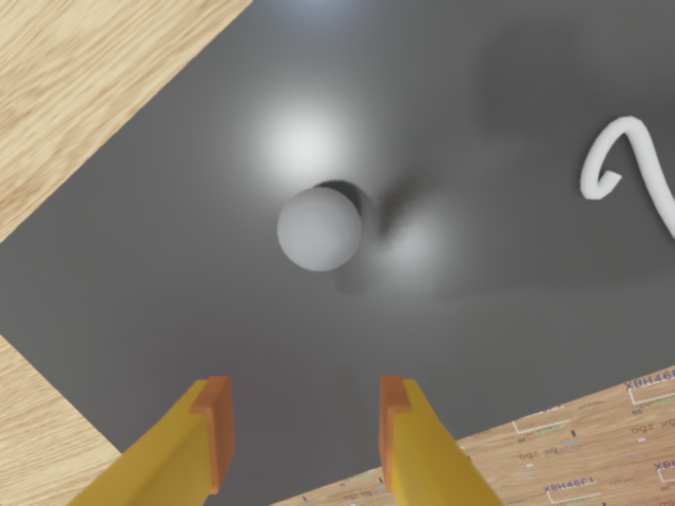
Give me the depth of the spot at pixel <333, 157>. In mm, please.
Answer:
183 mm
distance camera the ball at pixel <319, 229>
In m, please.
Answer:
0.154 m
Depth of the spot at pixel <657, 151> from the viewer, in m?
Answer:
0.160 m
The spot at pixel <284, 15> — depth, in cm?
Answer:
16.3 cm
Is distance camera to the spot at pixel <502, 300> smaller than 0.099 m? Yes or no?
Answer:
no
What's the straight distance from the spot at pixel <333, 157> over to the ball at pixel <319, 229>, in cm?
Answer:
5.0 cm
